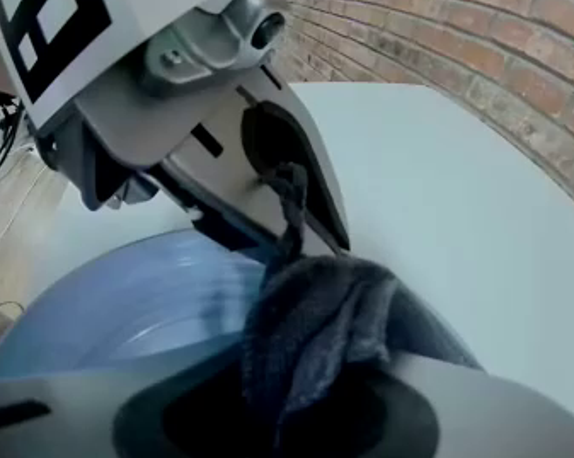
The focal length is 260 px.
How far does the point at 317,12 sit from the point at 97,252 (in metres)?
1.111

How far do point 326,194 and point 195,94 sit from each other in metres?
0.082

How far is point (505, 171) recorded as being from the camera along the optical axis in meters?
0.276

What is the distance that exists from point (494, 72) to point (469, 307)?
41.2cm

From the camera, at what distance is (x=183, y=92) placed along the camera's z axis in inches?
2.76

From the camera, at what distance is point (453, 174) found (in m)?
0.261

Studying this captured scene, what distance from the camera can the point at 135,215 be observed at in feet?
0.622

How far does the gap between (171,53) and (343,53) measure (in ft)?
2.912

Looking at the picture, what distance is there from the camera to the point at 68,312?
4.31 inches

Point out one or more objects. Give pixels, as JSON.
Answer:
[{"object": "dark grey cloth", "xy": [315, 317]}]

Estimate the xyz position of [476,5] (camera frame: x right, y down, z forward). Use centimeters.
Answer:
(33.6, -37.9, 28.9)

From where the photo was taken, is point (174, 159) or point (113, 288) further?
point (113, 288)

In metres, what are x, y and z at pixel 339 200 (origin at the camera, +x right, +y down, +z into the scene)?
(0.031, -0.017, 0.146)

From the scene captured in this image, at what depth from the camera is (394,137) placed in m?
0.301

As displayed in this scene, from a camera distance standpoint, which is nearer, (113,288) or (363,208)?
(113,288)

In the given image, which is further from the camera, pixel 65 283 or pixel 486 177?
pixel 486 177

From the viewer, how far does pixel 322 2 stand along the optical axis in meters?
0.750

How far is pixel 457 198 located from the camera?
235 millimetres
